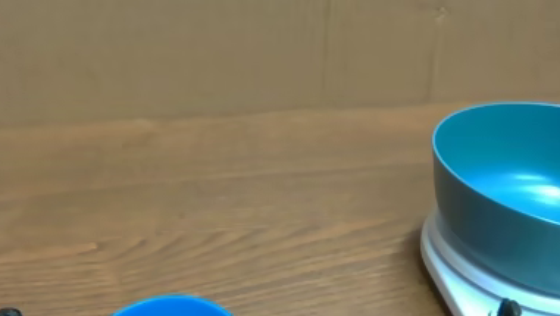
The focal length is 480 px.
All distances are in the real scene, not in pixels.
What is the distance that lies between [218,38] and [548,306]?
0.442m

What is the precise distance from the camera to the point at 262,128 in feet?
1.893

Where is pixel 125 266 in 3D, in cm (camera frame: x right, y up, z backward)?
(-11.8, -8.3, -36.0)

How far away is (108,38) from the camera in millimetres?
556

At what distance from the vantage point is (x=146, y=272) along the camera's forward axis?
0.356 m

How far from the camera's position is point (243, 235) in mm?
395

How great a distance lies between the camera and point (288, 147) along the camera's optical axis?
0.535 metres

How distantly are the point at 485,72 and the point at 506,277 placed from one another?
439 millimetres

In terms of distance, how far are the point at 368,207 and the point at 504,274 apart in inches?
6.27

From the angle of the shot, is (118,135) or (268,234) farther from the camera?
(118,135)

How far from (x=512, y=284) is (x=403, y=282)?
0.079 metres

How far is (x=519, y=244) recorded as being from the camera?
0.264m

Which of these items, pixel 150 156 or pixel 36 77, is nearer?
pixel 150 156

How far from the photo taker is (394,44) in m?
0.619

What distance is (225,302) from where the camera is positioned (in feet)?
1.082

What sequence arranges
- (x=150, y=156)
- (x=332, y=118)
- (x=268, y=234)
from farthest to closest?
(x=332, y=118) > (x=150, y=156) > (x=268, y=234)

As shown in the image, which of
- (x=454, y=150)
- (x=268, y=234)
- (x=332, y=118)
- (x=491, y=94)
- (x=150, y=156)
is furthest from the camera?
(x=491, y=94)

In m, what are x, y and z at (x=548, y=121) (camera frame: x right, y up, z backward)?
(0.208, 0.028, -0.374)

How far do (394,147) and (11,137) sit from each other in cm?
44.6

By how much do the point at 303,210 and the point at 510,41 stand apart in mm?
408

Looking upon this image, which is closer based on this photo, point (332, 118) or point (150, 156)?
point (150, 156)

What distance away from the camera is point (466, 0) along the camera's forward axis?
1.991 feet

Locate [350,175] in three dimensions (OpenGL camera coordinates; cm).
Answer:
(7.0, -1.8, -48.3)
